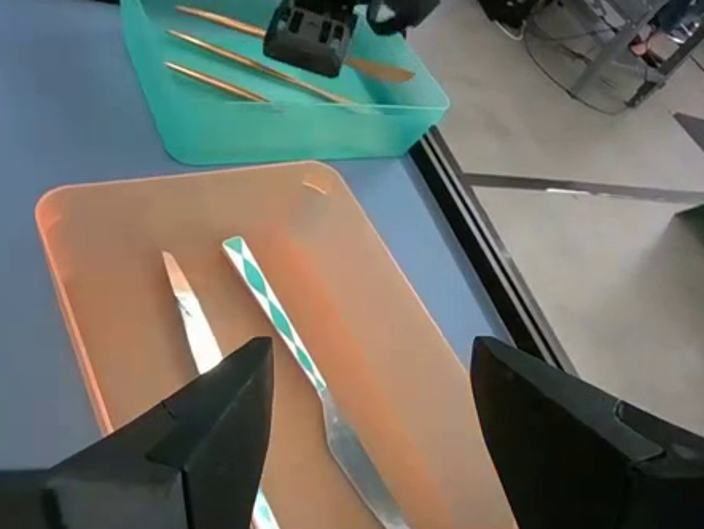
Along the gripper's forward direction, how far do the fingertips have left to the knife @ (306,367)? 18.7 cm
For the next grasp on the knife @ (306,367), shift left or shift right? left
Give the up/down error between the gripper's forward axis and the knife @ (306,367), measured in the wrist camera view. down: 10.9 cm
